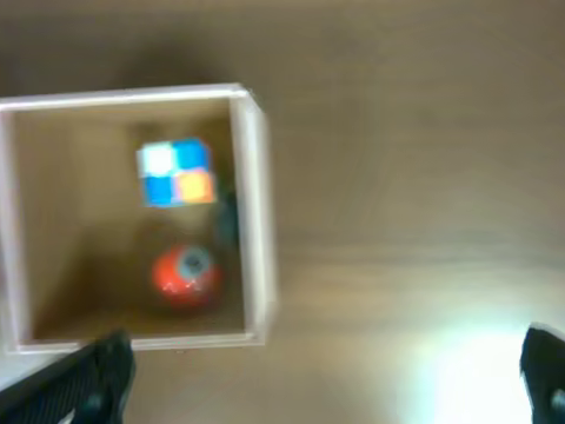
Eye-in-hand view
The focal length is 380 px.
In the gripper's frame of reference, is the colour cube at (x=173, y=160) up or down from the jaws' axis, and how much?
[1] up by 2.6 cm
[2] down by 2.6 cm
[2] down by 2.6 cm
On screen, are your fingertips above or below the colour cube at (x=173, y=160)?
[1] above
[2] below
[2] below
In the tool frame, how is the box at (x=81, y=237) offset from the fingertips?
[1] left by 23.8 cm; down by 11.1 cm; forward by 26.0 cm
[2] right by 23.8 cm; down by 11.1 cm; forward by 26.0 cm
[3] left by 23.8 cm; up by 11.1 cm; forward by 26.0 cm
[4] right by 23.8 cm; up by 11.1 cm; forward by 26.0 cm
[1] left by 23.8 cm; down by 11.1 cm; forward by 26.0 cm
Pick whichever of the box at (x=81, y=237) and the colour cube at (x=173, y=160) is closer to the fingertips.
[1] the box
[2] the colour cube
[2] the colour cube
